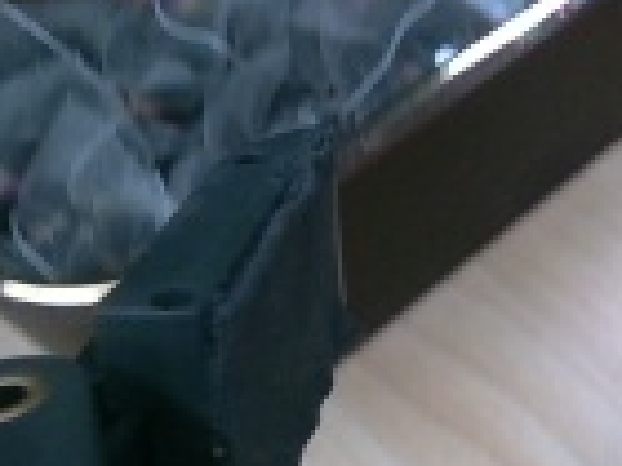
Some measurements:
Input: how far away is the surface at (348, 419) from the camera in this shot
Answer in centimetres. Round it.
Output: 25 centimetres.
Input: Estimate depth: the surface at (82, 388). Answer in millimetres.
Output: 72 millimetres.
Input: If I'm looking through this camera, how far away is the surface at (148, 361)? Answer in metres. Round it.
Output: 0.07 metres.
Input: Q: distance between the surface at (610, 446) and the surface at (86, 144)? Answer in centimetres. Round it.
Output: 14 centimetres.
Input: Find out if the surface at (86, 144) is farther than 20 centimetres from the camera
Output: Yes.
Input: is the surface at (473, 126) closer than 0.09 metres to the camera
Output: No.
